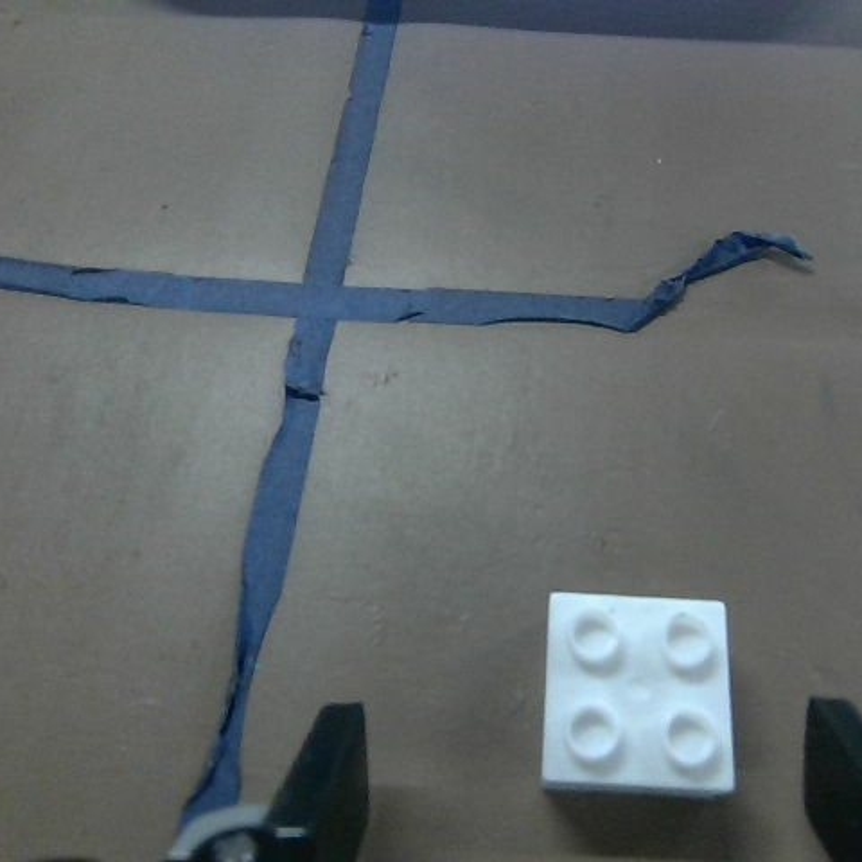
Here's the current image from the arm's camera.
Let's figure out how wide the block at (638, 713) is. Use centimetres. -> 3.1 cm
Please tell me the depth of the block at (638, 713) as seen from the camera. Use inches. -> 5.5 in
